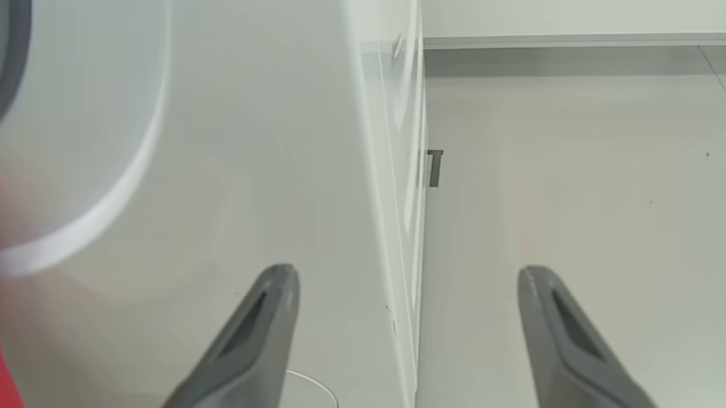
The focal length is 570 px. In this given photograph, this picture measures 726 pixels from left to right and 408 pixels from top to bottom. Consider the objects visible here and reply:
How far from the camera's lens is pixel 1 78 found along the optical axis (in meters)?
0.255

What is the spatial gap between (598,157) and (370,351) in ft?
1.623

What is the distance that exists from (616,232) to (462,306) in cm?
20.5

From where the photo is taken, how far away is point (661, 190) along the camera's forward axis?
2.161 ft

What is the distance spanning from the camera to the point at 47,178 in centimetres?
29.6

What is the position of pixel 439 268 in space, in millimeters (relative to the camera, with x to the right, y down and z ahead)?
(82, 69, 596)

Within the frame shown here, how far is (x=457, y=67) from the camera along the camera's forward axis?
91.6 cm

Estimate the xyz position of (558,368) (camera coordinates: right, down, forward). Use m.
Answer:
(0.027, 0.023, 0.077)

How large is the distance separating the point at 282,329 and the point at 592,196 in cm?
64.2

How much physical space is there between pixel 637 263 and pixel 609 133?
23.6cm

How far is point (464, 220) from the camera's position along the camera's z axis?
0.649m

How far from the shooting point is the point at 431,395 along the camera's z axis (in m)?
0.485

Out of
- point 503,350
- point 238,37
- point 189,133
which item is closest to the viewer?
point 238,37

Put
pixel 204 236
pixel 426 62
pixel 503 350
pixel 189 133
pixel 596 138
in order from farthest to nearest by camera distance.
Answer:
1. pixel 426 62
2. pixel 596 138
3. pixel 503 350
4. pixel 204 236
5. pixel 189 133

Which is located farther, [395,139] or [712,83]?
[712,83]

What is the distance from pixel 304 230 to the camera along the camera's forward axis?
0.282 meters

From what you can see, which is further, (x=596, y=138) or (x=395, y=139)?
(x=596, y=138)

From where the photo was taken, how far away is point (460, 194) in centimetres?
68.5

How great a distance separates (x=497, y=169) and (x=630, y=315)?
10.10 inches

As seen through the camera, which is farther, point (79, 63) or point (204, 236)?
point (204, 236)

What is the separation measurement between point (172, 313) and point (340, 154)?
16.4cm

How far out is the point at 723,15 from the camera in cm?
76.5

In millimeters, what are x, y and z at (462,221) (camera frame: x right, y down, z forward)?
(115, 21, 649)
